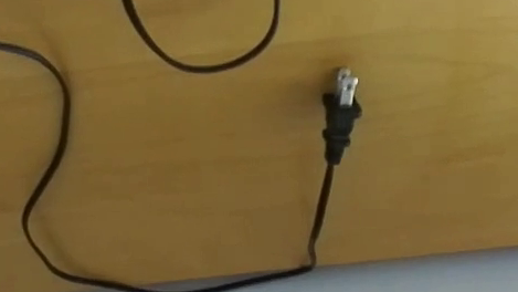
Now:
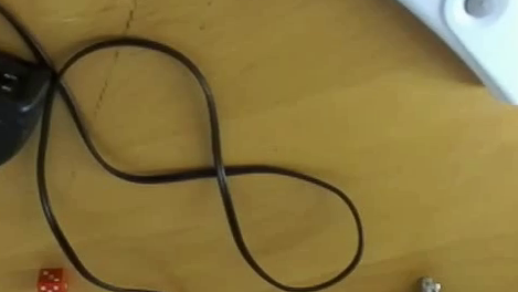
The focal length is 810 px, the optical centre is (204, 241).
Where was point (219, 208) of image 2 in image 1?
out of view
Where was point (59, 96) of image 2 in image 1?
out of view
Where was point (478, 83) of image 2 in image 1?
out of view
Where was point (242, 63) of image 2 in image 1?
out of view
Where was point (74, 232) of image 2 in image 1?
out of view
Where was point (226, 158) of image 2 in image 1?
out of view
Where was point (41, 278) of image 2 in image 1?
out of view
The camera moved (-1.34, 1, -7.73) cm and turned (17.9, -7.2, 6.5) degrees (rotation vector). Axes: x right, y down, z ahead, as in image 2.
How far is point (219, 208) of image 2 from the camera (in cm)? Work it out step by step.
Match in image 1: out of view, so can't triangulate
Depth ≈ 47.4 cm
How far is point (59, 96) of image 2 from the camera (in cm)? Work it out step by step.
Match in image 1: out of view, so can't triangulate
Depth ≈ 42.7 cm
